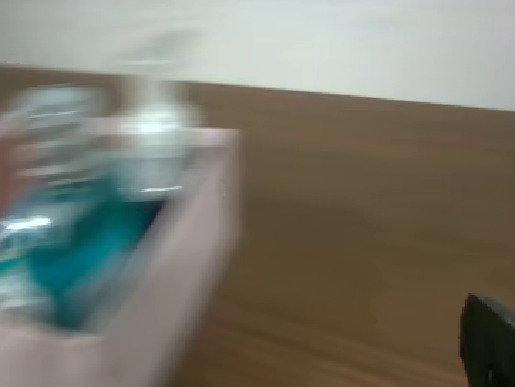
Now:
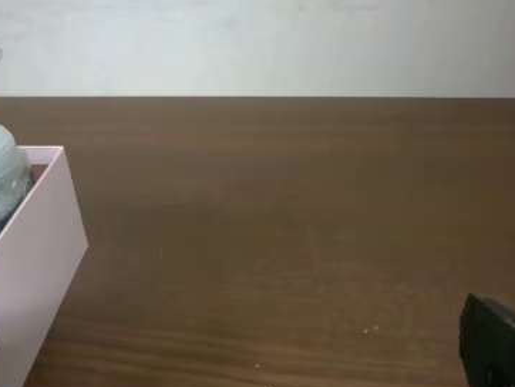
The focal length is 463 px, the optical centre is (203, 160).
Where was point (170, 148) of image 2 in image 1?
[309, 144]
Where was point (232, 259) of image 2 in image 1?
[380, 267]
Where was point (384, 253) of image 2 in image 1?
out of view
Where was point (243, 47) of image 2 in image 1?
[395, 47]
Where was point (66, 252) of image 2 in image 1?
[215, 234]
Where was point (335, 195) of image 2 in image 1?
[496, 216]
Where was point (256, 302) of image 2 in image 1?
[409, 317]
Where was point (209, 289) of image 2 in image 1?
[357, 294]
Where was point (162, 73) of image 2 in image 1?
[303, 67]
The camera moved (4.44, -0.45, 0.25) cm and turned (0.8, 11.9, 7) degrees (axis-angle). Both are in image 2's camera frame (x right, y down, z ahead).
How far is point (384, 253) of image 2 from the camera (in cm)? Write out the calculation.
Match in image 1: out of view, so can't triangulate
Estimated depth ≈ 34.8 cm
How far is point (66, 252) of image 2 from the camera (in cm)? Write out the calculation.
Match in image 1: (215, 234)
Lens distortion: small
Corrected for the turn = (215, 234) rotated by (-0.8, -11.9, -7) degrees = (128, 246)
Parallax in x = 128 - 66 = 62 px
Pixels from centre = 128 - 203 = -75 px
Depth = (focal length · move right - pixels from centre · move ahead) / parallax = (463 · 4.44 - (-75) · 0.25) / 62 = (2055.72 - (-18.75)) / 62 = 2074.47 / 62 = 33.5 cm
